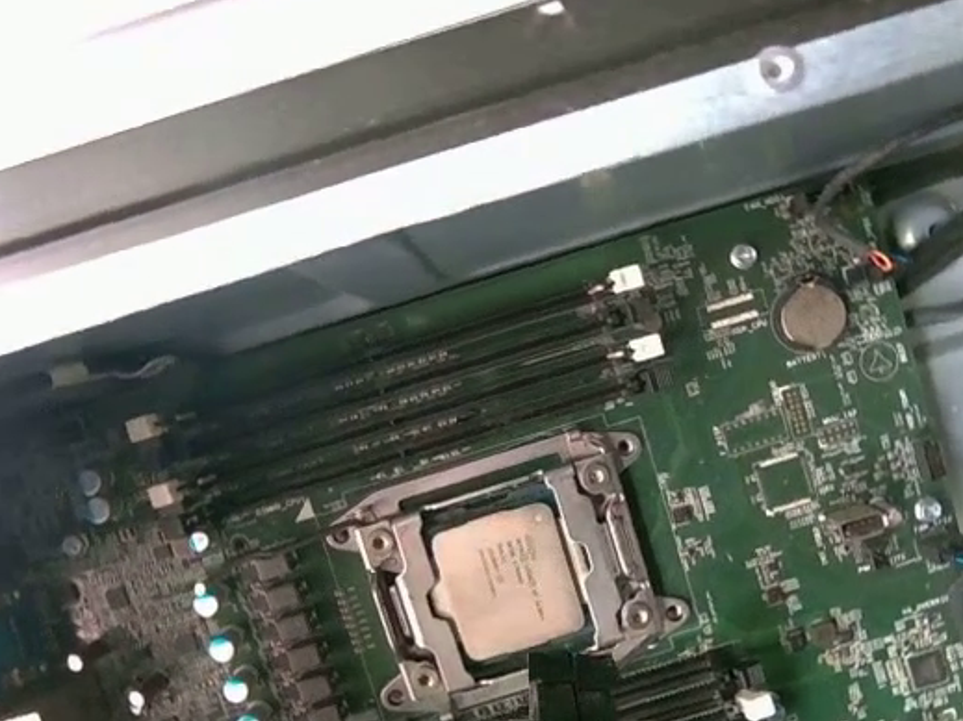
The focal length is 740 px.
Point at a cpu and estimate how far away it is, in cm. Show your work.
Pixel: (513, 579)
Opposite edges: (432, 604), (569, 562)
Apparent size = √((569 − 432)² + (604 − 562)²) = 143 px
True size ≈ 4.5 cm
Distance from the camera = focal length × true size ÷ apparent size = 740 × 4.5 ÷ 143 = 23.3 cm
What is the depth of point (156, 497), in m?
0.218
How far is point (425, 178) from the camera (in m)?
0.081
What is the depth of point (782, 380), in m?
0.237
